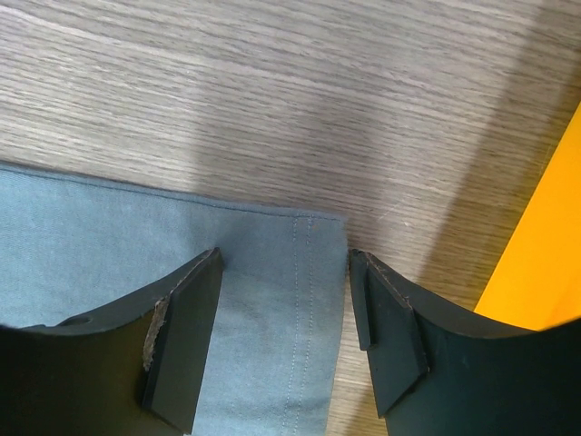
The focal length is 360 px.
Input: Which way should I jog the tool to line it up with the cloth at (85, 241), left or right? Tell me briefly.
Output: Left for the cloth.
